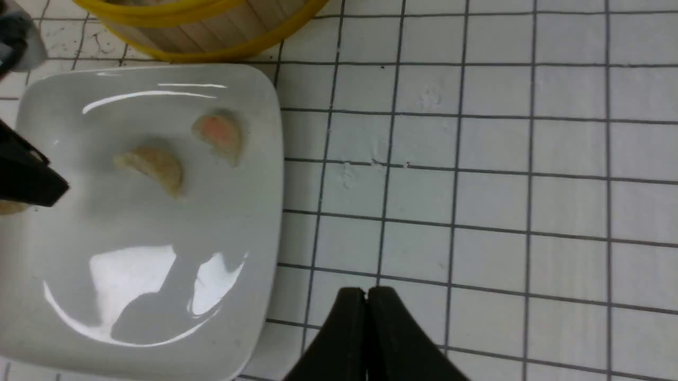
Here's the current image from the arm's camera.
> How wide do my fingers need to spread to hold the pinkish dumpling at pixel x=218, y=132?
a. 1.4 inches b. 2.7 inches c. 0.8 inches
a
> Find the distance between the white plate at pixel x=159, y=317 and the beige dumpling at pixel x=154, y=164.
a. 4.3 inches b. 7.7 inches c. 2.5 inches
a
